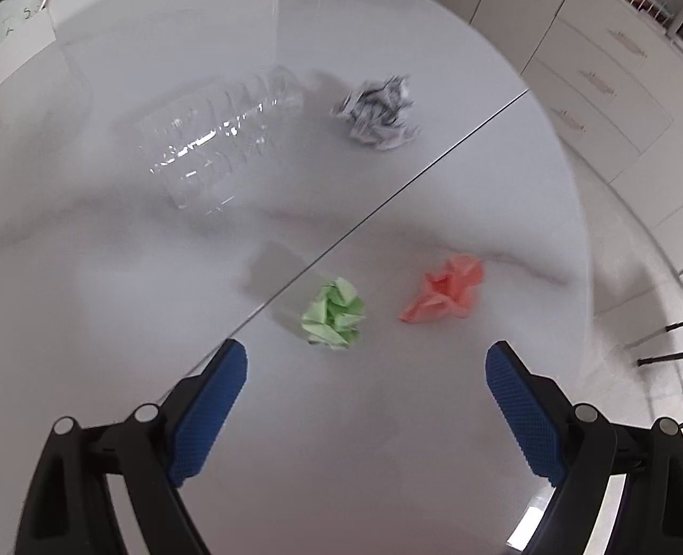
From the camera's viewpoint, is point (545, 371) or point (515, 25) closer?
point (545, 371)

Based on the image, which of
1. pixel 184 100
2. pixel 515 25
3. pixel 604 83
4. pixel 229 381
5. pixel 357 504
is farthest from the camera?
pixel 515 25

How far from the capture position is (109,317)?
18.3cm

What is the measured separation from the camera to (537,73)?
4.173ft

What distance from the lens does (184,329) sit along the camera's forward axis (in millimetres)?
188

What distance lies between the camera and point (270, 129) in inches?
9.99

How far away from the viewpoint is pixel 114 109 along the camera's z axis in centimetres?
24.9

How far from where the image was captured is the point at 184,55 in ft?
0.95

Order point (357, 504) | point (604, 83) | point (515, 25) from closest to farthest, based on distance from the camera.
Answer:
point (357, 504) → point (604, 83) → point (515, 25)

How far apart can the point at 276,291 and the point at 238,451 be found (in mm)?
103

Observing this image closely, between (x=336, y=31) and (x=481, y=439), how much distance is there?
0.46 metres

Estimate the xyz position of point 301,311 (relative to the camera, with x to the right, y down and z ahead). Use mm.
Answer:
(-25, 21, 203)

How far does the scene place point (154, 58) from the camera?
28.4cm

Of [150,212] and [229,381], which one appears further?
[150,212]

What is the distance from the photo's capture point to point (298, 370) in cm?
18.9

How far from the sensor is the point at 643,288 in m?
1.18

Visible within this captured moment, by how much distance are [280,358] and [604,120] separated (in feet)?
6.24

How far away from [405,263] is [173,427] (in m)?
0.18

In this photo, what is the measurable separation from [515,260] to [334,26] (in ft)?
1.19

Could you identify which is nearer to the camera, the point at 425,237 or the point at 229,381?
the point at 229,381

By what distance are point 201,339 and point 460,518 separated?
20.3cm

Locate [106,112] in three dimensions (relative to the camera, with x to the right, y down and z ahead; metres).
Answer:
(-0.251, -0.167, 0.246)

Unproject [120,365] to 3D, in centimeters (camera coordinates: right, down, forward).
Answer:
(-14.5, 5.8, 17.3)
